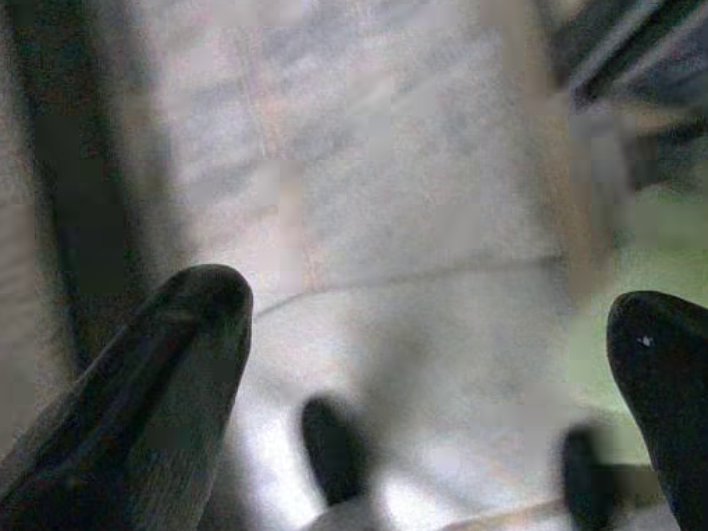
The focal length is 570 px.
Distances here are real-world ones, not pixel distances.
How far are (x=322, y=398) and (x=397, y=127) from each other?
33.3 centimetres

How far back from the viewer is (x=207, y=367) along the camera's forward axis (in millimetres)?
81

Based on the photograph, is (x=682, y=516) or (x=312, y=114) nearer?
(x=682, y=516)

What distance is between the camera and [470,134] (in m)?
0.669

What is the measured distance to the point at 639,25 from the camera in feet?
1.402

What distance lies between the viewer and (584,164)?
0.572 metres

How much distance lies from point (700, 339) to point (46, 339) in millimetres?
434

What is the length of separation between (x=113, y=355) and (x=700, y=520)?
7.9cm

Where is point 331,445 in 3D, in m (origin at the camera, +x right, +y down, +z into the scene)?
(-0.024, 0.200, 0.626)

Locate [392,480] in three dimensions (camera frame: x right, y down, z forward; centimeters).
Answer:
(4.6, 25.1, 65.0)

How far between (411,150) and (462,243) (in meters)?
0.127

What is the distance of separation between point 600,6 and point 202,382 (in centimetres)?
48.0

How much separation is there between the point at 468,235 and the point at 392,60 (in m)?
0.230

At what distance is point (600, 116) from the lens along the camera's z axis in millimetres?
572

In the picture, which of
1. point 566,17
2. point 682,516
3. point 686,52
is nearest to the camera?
point 682,516

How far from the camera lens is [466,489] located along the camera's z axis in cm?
64.7

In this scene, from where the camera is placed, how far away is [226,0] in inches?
27.39

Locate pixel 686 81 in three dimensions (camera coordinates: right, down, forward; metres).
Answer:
(0.293, -0.163, 0.475)

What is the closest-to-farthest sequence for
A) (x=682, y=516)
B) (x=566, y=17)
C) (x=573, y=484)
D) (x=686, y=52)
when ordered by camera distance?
(x=682, y=516)
(x=686, y=52)
(x=566, y=17)
(x=573, y=484)

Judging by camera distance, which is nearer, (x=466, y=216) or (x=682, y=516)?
(x=682, y=516)

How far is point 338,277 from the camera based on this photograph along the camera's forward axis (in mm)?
667

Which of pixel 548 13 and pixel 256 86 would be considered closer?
pixel 548 13

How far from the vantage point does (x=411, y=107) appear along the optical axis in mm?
675
